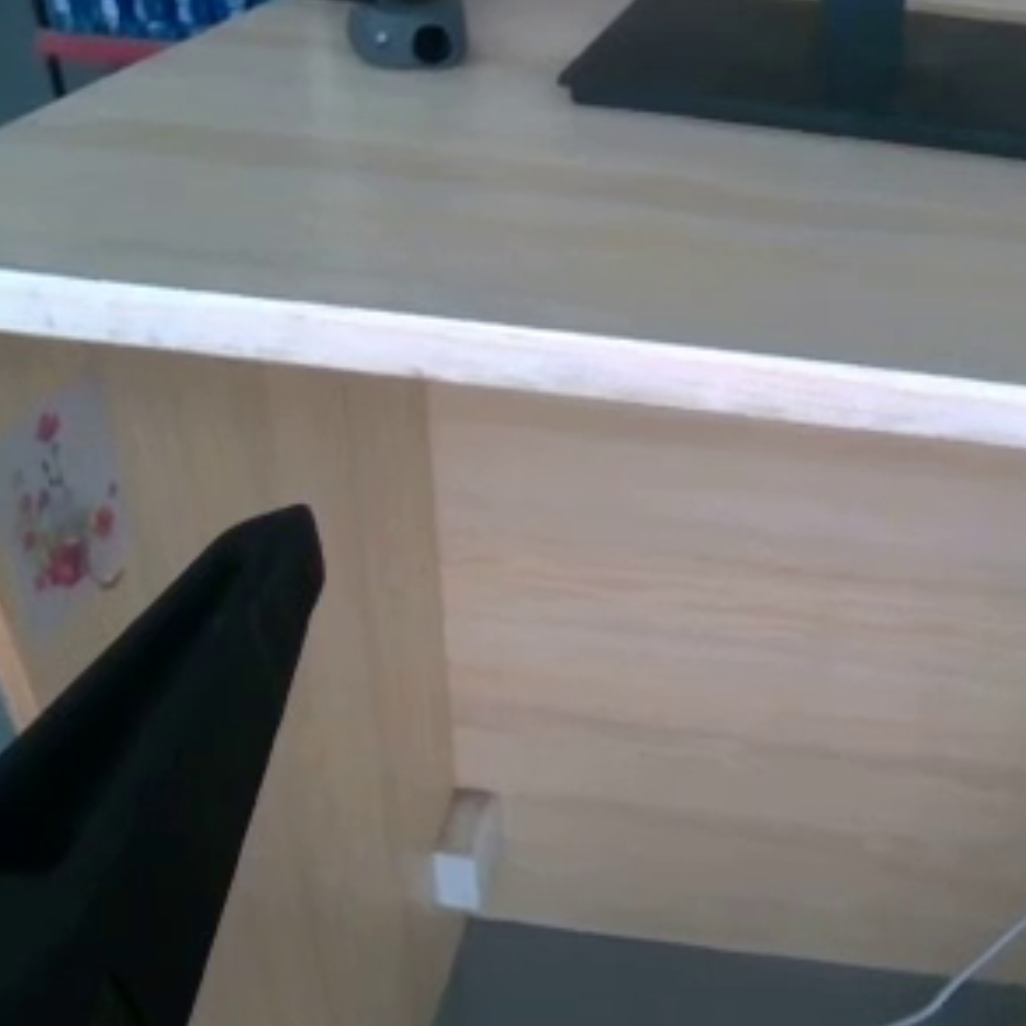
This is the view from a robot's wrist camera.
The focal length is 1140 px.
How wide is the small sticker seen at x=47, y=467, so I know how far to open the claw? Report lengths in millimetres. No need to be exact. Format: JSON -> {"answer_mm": 49}
